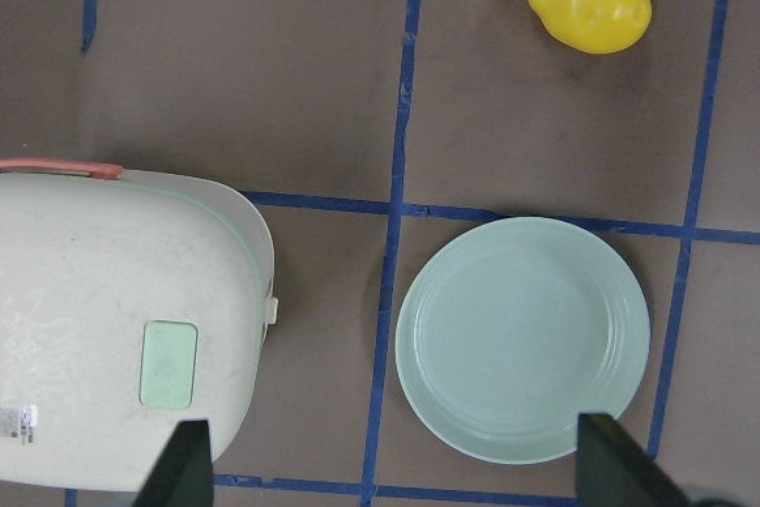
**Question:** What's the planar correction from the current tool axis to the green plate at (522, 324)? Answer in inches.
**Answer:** You'd move 5.1 inches right and 2.5 inches down.

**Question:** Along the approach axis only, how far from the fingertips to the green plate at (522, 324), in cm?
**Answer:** Around 32.4 centimetres to go.

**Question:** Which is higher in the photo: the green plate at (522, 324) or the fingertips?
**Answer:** In the photo, the green plate at (522, 324) appears higher than the fingertips.

